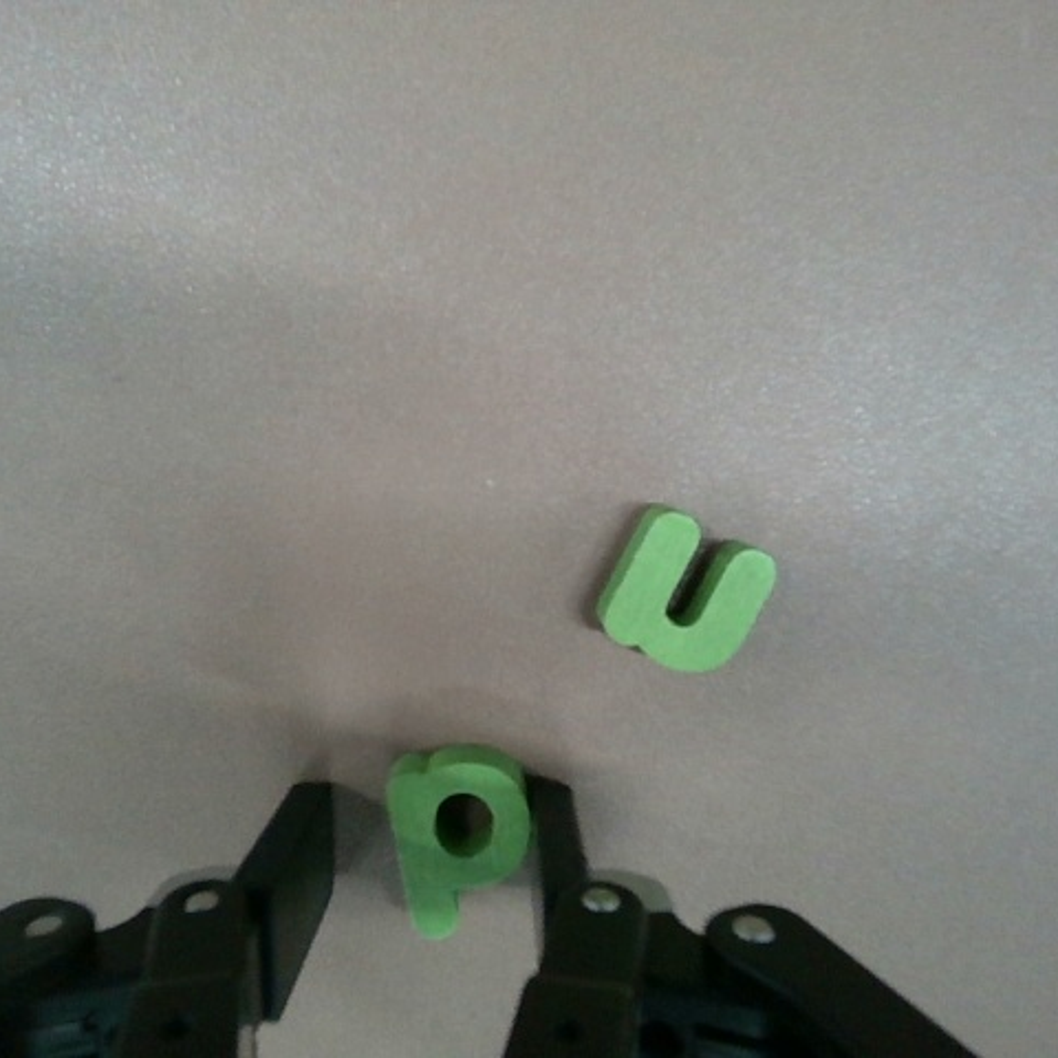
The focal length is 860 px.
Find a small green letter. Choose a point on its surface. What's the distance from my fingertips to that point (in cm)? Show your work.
Where the fingertips would meet: at (427, 861), depth ≈ 16.4 cm
Small green letter: at (457, 803), depth ≈ 15.3 cm
Ahead = object depth - fingertip depth = 15.3 - 16.4 = -1.1 cm
Right of the fingertips ≈ 0.6 cm
Down from the fingertips ≈ -1.5 cm
Distance = √(ahead² + right² + down²) = √((-1.1)² + 0.6² + (-1.5)²) = 2.0 cm
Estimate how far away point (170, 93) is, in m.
0.135
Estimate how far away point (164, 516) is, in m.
0.147
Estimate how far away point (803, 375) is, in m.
0.142
